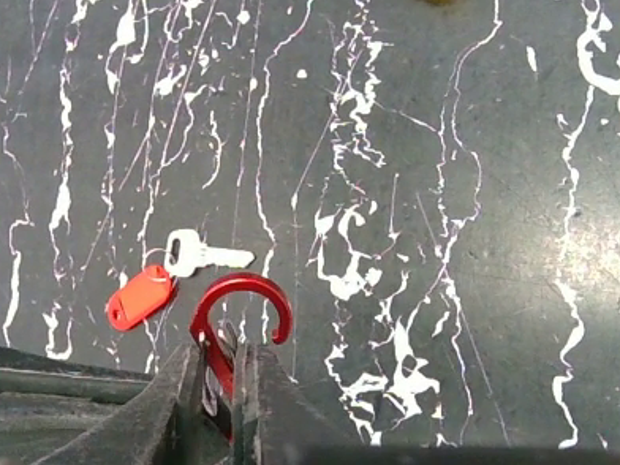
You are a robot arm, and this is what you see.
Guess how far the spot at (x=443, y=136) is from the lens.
~27cm
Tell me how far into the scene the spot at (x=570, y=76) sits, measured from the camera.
~25cm
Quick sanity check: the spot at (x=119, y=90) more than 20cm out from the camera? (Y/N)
Y
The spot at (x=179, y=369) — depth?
~12cm
